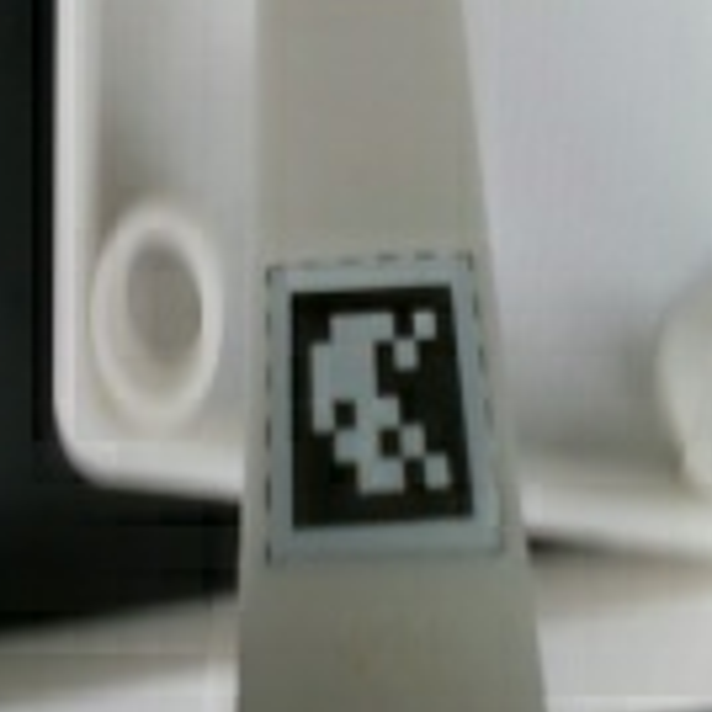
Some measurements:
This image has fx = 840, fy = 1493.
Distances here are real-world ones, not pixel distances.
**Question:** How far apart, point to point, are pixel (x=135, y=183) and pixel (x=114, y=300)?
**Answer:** about 1.0 in

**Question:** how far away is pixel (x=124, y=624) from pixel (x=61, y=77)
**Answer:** about 3.8 in

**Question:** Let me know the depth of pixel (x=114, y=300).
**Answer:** about 8.7 in

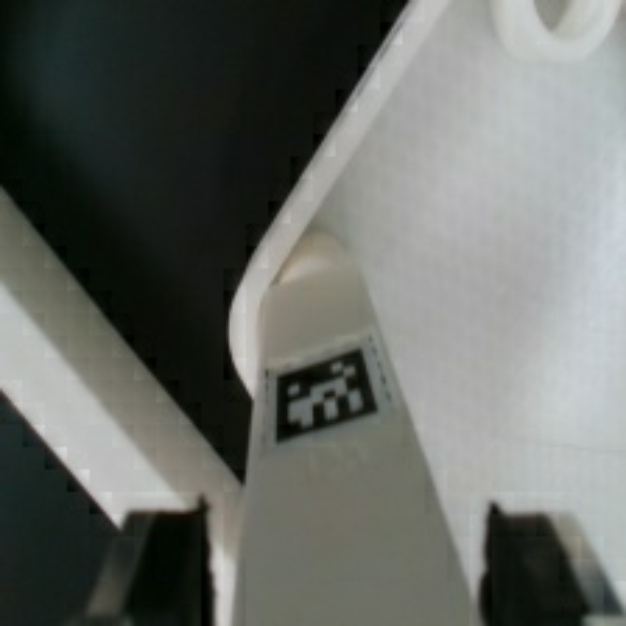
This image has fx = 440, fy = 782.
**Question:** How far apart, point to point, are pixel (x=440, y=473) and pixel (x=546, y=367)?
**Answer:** about 1.9 in

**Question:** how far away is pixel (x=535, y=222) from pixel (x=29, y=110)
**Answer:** about 7.8 in

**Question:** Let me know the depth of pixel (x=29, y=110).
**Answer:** about 6.8 in

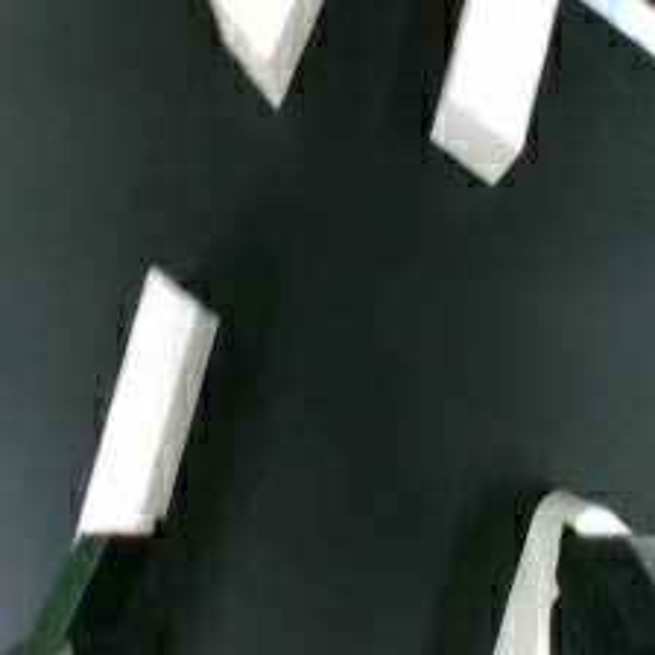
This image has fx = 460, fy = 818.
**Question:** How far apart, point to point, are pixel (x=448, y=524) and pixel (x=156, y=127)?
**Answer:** about 6.3 in

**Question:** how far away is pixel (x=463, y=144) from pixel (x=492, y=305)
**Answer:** about 1.6 in

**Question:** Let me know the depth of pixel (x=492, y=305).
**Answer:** about 7.9 in

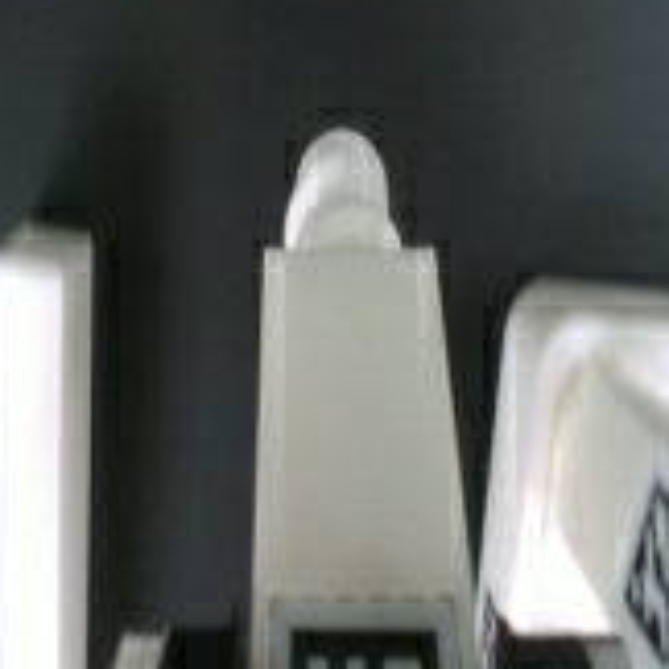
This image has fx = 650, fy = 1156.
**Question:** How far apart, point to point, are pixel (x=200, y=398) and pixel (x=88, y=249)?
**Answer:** about 1.8 in

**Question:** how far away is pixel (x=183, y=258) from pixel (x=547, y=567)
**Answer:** about 5.1 in

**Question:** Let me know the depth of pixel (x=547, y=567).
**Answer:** about 8.1 in

